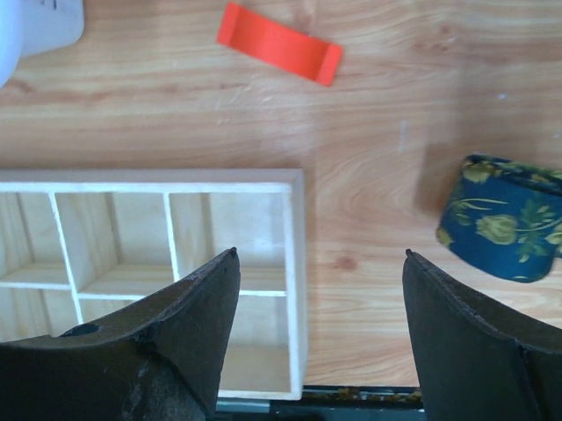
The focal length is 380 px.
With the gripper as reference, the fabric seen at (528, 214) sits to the right.
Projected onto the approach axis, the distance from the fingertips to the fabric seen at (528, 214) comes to 53 millimeters.
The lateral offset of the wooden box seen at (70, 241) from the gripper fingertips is 170 millimeters to the left.
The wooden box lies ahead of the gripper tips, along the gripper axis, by 64 millimeters.
